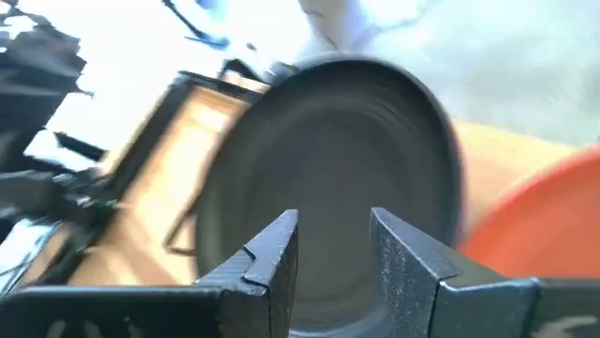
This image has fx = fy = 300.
fingertip-to-orange plate at (x=525, y=216) lateral offset:
right by 10cm
the black plate at (x=327, y=169) from gripper fingertips:
10cm
gripper approach distance the orange plate at (x=525, y=216):
3cm
